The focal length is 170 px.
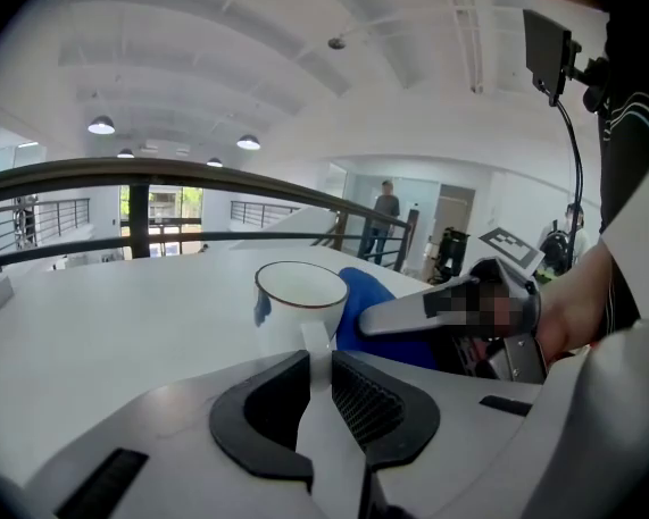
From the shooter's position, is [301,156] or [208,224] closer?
[301,156]

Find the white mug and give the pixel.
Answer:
(298, 301)

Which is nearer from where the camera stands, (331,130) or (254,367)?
(254,367)

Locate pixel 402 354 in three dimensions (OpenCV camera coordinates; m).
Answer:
(0.065, 0.077, 0.122)

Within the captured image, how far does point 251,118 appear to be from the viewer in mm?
3712

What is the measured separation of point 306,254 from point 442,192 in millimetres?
4526

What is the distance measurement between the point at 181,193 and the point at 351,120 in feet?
17.712

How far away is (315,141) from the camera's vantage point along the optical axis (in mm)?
3490

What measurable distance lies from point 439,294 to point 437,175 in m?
4.310

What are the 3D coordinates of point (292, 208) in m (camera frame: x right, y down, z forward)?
(-0.833, -1.361, 4.412)

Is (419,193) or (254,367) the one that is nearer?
(254,367)

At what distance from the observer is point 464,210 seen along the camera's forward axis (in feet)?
11.257

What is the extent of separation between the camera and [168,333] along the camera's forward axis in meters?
0.158

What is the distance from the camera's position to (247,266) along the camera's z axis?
0.410 meters

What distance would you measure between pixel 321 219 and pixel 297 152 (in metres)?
2.195

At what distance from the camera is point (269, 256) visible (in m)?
0.521

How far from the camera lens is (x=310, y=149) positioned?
361.8 centimetres

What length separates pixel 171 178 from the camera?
1.222 feet
